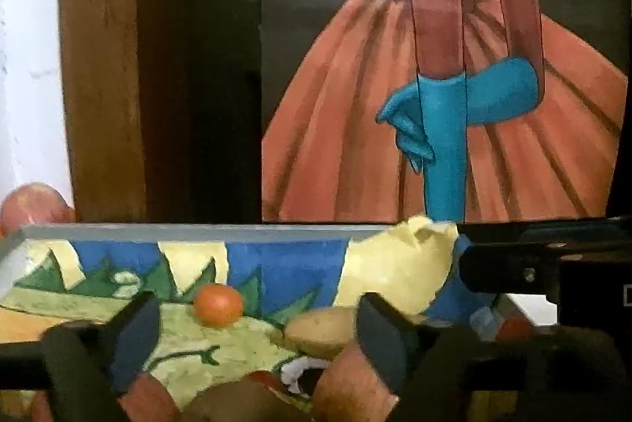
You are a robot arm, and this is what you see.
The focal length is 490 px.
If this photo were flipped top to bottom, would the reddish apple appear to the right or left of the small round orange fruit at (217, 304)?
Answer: left
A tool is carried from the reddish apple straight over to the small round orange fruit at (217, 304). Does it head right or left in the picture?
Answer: right
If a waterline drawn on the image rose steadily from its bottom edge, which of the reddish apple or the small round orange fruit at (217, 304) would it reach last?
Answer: the reddish apple
